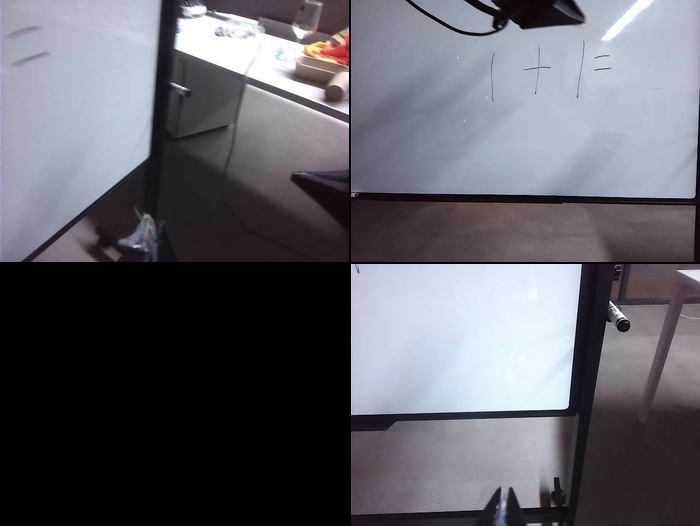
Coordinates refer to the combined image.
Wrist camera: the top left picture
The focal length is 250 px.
**Question:** Please report the left/right offset of the whiteboard at 71,136 from the gripper. Measure in inches. A rough figure will do.
**Answer:** left: 6

**Question:** how far away is the whiteboard at 71,136 from the camera in this shot
Measure in inches. A rough figure will do.
**Answer:** 14

